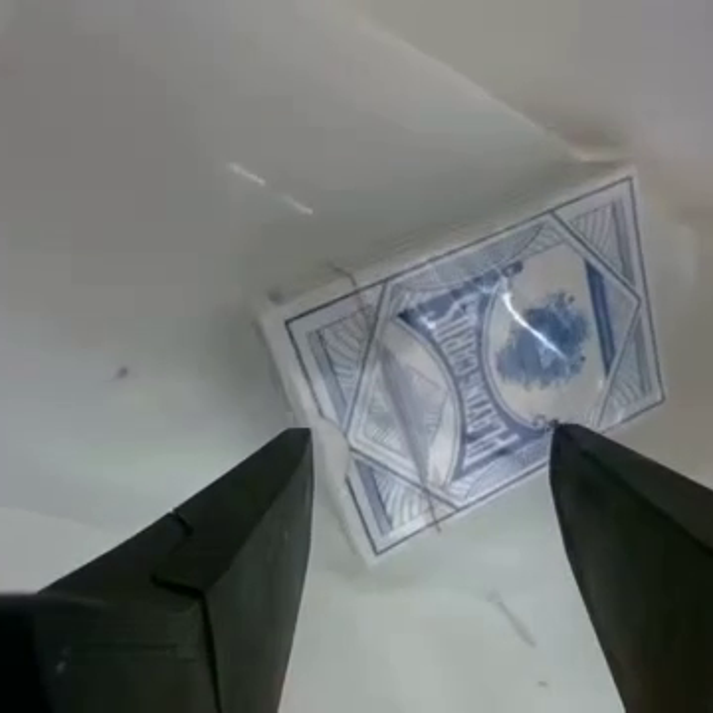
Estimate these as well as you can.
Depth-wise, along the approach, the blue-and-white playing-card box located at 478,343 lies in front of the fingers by 4.4 centimeters.
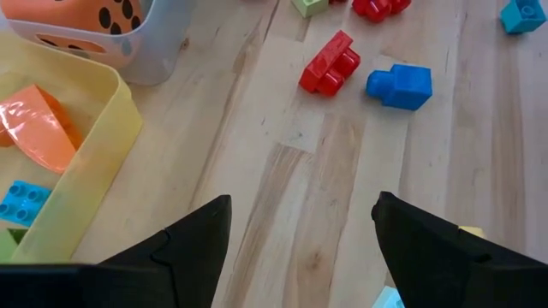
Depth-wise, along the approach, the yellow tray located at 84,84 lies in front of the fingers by 17.8 centimeters.
